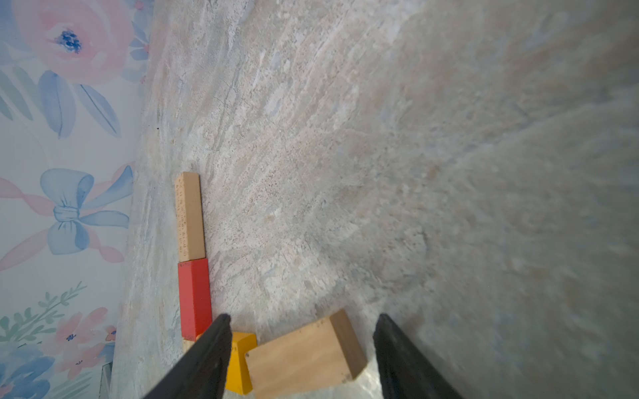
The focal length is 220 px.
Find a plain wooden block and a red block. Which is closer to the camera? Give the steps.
Plain wooden block: at (187, 182), depth: about 20.5 cm
Red block: at (196, 318), depth: about 18.2 cm
Comparison: 18.2 < 20.5
Closer to the camera: red block
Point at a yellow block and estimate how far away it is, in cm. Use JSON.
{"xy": [245, 341], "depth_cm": 14.6}
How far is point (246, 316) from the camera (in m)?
0.160
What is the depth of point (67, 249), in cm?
38.9
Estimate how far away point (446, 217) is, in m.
0.083
